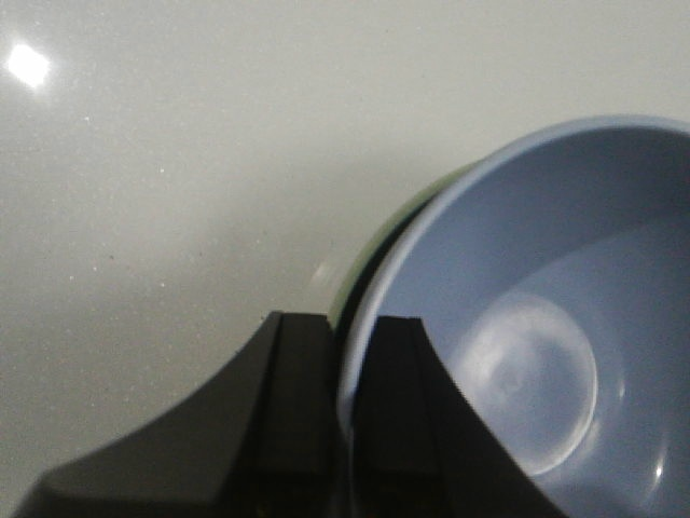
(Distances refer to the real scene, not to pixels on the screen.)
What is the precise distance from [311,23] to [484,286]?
115 millimetres

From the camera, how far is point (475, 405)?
161 millimetres

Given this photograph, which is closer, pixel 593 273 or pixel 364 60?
pixel 593 273

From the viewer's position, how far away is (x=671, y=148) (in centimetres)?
13.1

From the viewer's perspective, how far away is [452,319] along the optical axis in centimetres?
15.8

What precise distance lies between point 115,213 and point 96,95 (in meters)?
0.04

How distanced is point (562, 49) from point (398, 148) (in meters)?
0.08

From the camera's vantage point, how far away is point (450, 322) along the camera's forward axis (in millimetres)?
158

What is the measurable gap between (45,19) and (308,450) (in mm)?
180

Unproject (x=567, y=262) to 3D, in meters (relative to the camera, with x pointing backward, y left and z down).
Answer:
(-0.162, -0.068, 0.009)

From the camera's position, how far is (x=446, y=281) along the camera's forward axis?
5.91 inches

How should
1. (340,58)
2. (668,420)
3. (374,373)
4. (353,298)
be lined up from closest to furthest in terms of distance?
(374,373) → (353,298) → (668,420) → (340,58)

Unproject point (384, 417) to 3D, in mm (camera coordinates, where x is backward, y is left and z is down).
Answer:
(-82, -6, 28)

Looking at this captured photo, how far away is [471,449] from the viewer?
75mm

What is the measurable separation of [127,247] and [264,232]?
0.05 m

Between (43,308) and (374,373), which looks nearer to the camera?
(374,373)

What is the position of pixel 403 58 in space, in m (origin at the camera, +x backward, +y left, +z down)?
(-0.200, -0.022, -0.066)

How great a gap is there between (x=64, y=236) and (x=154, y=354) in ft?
0.16

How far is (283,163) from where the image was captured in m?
0.19

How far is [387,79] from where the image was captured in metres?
0.20

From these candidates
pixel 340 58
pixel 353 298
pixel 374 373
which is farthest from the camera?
pixel 340 58

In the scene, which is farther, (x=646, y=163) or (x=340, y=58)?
(x=340, y=58)

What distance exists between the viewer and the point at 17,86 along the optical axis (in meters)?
0.18
